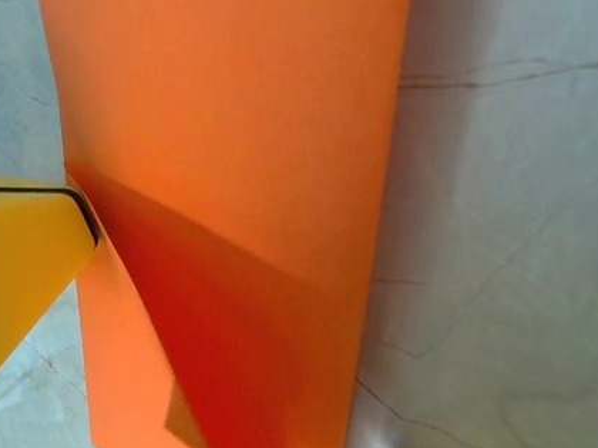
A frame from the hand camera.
What is the depth value of point <271, 278>? Tell me briefly.

97 mm or so.

Tell me if point <79, 307> is beyond 370 mm from the camera.

no

How far does point <322, 131> lie from the point of view of this shot? Tell me briefly.

It's roughly 83 mm from the lens.

Give me the range from the camera to point <554, 20>. Tell me briefly.

Depth: 62 mm.

From point <322, 131>, how far is point <271, 278>? Tell me briefly.

Around 28 mm, point to point.

I want to know how far point <483, 400> is from the camera. Tell me briefly.

Point <483, 400> sits about 78 mm away.

If you measured from the camera, would point <227, 98> or point <494, 4> be closer? Tell me briefly.

Point <494, 4> is in front.

